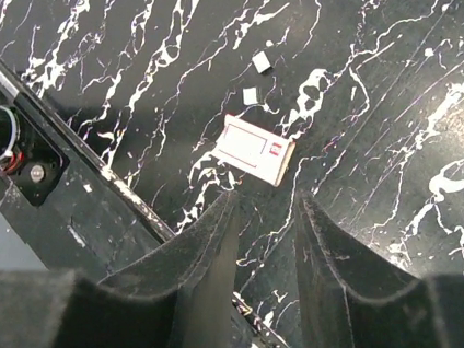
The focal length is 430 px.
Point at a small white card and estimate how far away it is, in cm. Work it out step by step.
Position in the image: (258, 149)
Edges: (219, 136), (288, 165)
Span in pixels = sqrt((288 - 219)**2 + (165 - 136)**2) = 75 px
True span ~ 6.7 cm
Depth = focal length * true span / span in pixels = 430 * 6.7 / 75 = 38.4 cm
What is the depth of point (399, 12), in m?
0.34
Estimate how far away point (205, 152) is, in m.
0.40
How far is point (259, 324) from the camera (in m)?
0.36
